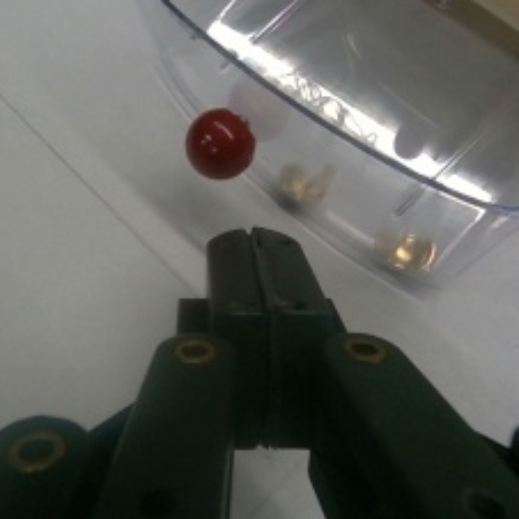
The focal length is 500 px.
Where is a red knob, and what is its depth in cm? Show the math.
Position in the image: (219, 143)
Edges: (221, 109), (221, 180)
Span in the image = 180 − 109 = 71 px
True span ≈ 1.7 cm
Distance from the camera = focal length × true span ÷ span in the image = 500 × 1.7 ÷ 71 = 12.0 cm
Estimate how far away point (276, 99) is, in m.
0.17
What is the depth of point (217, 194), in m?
0.15
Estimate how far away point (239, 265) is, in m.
0.10
